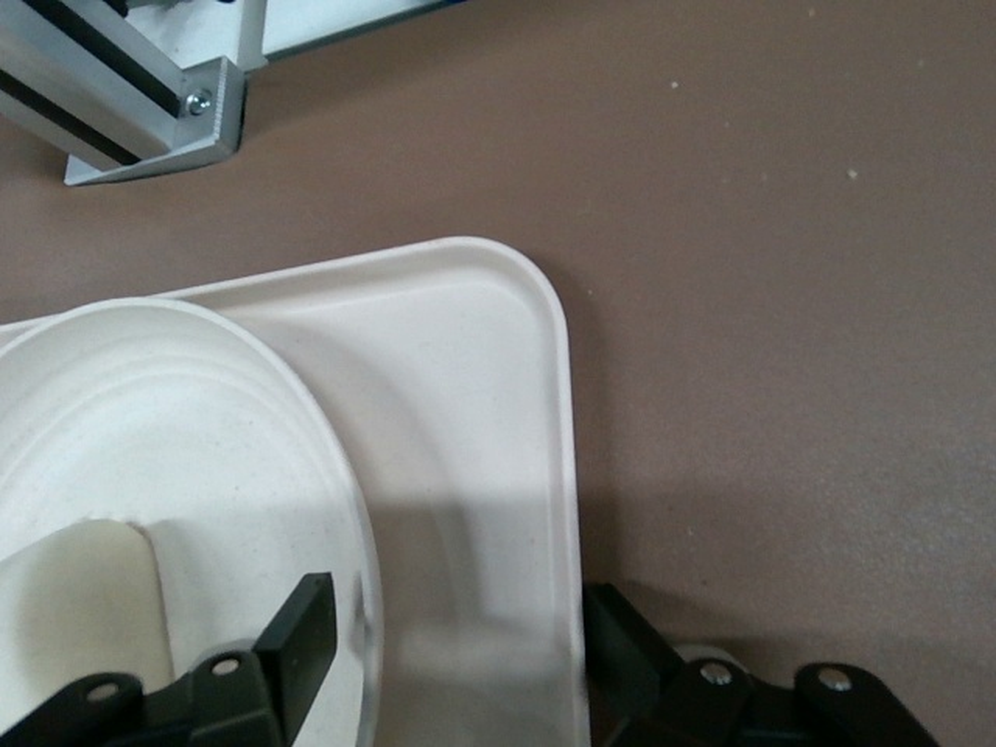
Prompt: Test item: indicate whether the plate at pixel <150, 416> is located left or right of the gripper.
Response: Left.

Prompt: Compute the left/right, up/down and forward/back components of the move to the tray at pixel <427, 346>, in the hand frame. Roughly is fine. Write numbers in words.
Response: Left by one centimetre, up by seven centimetres, forward by two centimetres.

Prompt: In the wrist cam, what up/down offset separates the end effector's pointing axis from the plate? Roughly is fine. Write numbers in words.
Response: Up by four centimetres.

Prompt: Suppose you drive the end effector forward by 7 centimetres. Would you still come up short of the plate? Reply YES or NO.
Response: NO.

